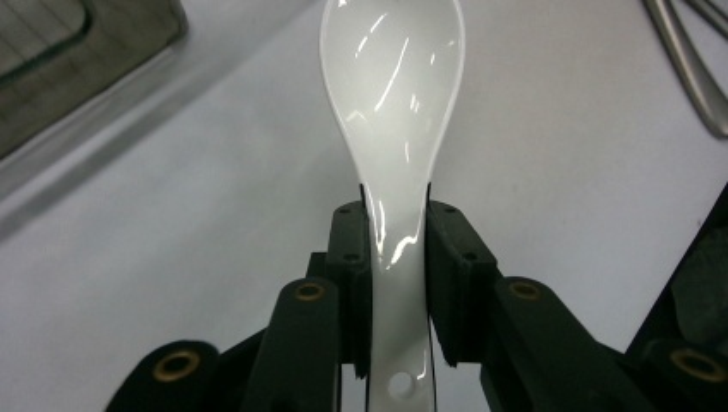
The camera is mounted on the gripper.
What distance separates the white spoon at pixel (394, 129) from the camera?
3.4 in

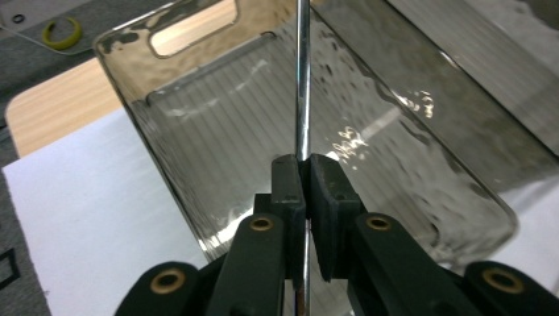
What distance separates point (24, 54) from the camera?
57.8 in

